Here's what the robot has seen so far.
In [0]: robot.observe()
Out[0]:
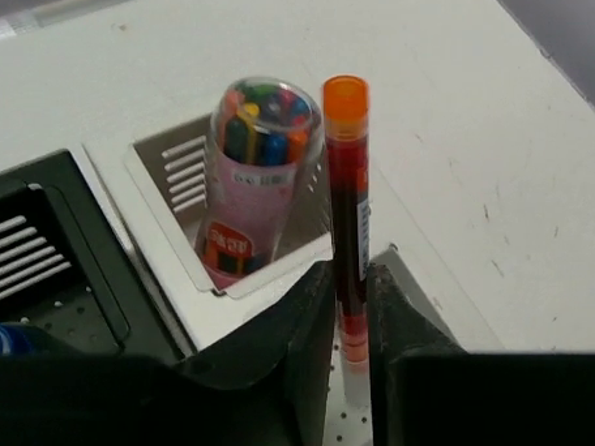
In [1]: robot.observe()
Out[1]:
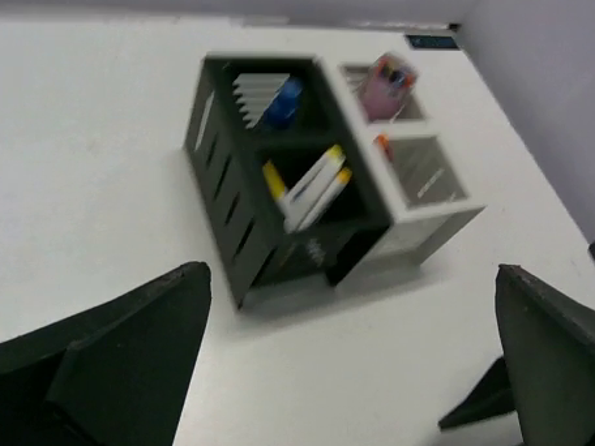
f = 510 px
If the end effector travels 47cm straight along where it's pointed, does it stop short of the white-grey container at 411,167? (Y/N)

N

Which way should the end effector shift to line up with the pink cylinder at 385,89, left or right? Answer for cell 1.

right

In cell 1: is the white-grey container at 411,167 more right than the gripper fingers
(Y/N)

Y

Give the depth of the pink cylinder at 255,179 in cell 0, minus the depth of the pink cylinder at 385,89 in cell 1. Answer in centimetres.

-28.1cm

